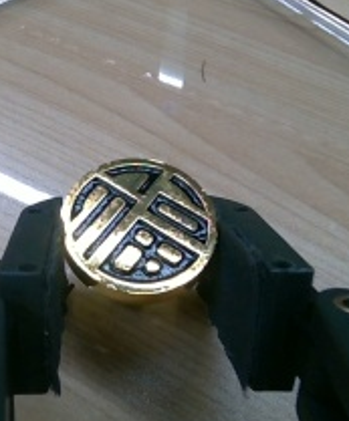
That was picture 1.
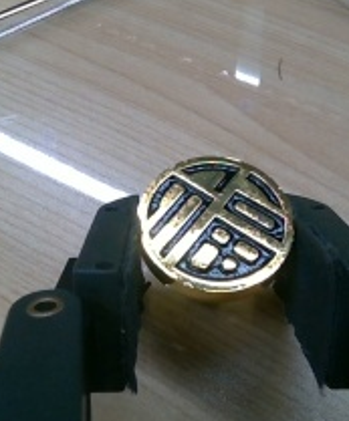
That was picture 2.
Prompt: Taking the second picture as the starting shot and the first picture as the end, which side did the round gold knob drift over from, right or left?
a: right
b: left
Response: a

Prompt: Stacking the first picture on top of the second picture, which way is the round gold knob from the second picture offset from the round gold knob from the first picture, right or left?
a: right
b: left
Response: a

